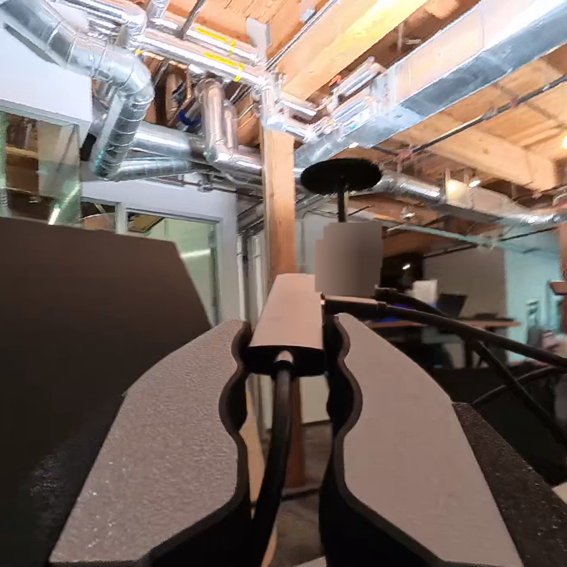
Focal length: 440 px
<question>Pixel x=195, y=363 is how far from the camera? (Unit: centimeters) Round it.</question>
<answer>Around 10 cm.</answer>
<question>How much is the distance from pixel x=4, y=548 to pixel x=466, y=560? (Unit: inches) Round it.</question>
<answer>3 in</answer>
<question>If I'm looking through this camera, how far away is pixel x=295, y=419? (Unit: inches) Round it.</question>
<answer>It's about 130 in away.</answer>
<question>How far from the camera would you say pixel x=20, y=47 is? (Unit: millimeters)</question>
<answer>Close to 2609 mm.</answer>
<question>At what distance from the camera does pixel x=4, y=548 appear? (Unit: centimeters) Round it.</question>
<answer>It's 6 cm away.</answer>
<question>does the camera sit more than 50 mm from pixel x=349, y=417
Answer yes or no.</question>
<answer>yes</answer>
